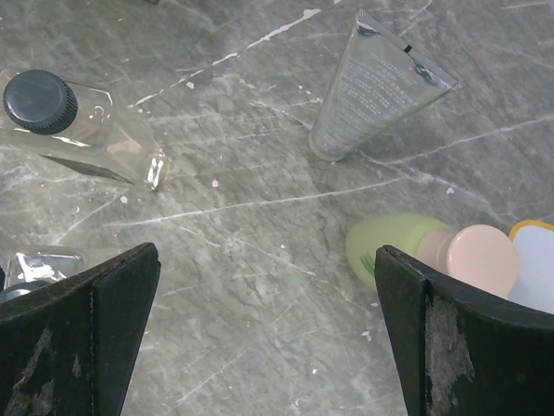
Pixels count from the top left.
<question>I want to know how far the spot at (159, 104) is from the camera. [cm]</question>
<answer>approximately 39.4 centimeters</answer>
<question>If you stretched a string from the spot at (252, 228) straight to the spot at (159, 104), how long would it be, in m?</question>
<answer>approximately 0.167 meters</answer>
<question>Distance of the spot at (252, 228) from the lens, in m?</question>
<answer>approximately 0.391 meters</answer>
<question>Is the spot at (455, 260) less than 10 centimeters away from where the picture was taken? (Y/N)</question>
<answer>N</answer>
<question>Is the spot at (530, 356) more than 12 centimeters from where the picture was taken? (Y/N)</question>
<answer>N</answer>
